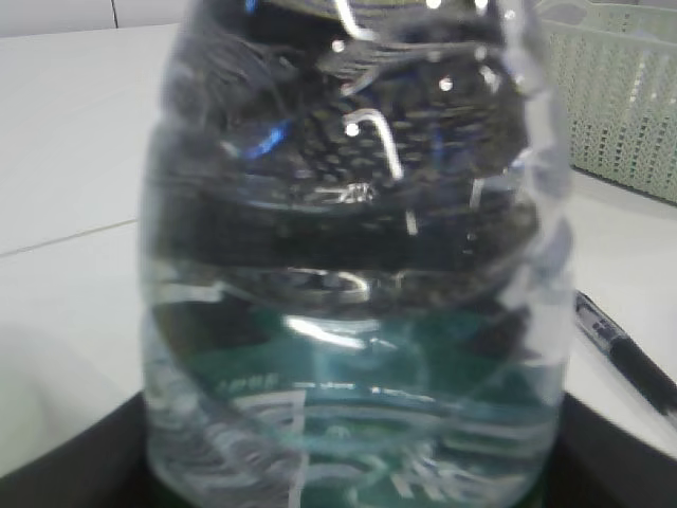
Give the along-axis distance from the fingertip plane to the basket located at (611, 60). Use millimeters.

approx. 235 mm

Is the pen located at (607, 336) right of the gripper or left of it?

right

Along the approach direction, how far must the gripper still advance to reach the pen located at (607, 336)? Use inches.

approx. 3.3 in

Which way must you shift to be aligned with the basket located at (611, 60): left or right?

right

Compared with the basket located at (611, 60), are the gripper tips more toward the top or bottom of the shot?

bottom

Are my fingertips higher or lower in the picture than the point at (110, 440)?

higher

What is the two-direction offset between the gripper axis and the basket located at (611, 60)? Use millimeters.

right 161 mm and up 58 mm

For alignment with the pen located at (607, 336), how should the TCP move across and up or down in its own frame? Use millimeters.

right 106 mm and down 42 mm

